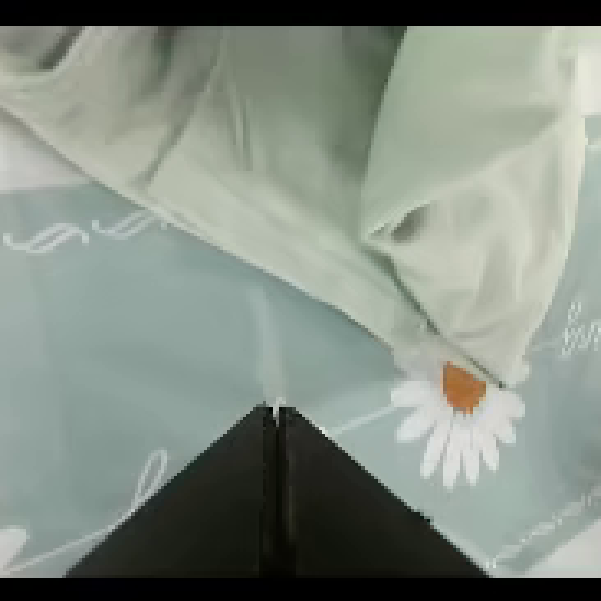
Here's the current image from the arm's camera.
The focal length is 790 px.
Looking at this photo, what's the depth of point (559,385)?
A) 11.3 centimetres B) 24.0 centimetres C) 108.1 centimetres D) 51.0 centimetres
D) 51.0 centimetres
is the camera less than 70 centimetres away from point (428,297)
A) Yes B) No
A) Yes
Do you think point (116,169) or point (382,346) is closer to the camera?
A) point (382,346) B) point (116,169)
B) point (116,169)
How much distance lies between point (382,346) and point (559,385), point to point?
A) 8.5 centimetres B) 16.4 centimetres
B) 16.4 centimetres
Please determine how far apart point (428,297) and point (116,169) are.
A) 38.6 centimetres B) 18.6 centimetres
B) 18.6 centimetres
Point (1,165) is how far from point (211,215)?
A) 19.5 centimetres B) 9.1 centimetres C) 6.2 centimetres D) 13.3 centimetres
B) 9.1 centimetres
